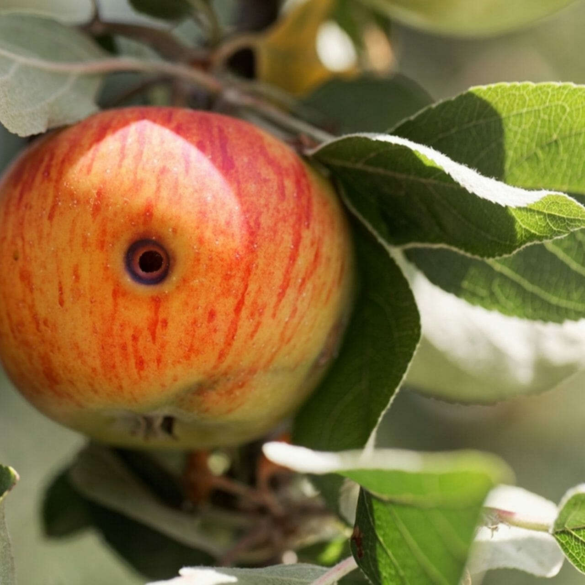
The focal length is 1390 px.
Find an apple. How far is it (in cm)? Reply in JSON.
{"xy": [166, 278], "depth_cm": 24.4}
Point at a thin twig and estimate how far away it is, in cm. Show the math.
Pixel: (275, 115)
Endpoints: (223, 91), (332, 140)
Span in pixels = sqrt((332 - 223)**2 + (140 - 91)**2) = 120 px
True span ~ 2.5 cm
Distance from the camera = focal length * true span / span in pixels = 1390 * 2.5 / 120 = 29.0 cm
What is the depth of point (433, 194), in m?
0.254
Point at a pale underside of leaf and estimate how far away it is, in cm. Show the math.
Pixel: (516, 538)
Endpoints: (508, 568), (528, 491)
Span in pixels = sqrt((528 - 508)**2 + (568 - 491)**2) = 80 px
True span ~ 1.4 cm
Distance from the camera = focal length * true span / span in pixels = 1390 * 1.4 / 80 = 24.3 cm
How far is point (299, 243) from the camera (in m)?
0.253
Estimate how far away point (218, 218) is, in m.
0.244
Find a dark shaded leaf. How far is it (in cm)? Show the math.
Pixel: (364, 355)
Endpoints: (332, 450), (394, 260)
Span in pixels = sqrt((394 - 332)**2 + (450 - 260)**2) = 200 px
True span ~ 3.9 cm
Distance from the camera = focal length * true span / span in pixels = 1390 * 3.9 / 200 = 27.1 cm
